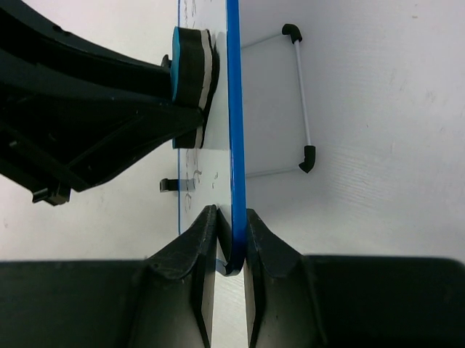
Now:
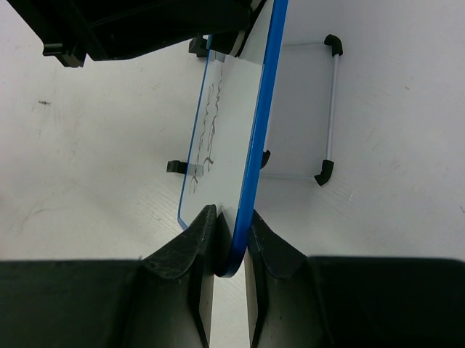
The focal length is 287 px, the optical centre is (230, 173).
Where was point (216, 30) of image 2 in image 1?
moved
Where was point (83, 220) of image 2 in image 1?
hidden
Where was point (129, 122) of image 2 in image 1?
hidden
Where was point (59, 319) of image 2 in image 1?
on the gripper
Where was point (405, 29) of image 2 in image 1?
out of view
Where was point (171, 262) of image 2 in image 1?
on the gripper
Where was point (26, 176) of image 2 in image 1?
[64, 236]
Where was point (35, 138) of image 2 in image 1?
hidden
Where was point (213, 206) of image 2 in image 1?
on the gripper
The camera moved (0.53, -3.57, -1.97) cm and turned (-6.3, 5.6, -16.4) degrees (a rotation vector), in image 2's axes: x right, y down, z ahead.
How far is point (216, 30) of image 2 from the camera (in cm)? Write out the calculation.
In image 1: it moved, so can't triangulate
Depth ≈ 14.9 cm
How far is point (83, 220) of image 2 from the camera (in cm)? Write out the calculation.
In image 1: hidden, so can't triangulate
Depth ≈ 37.8 cm
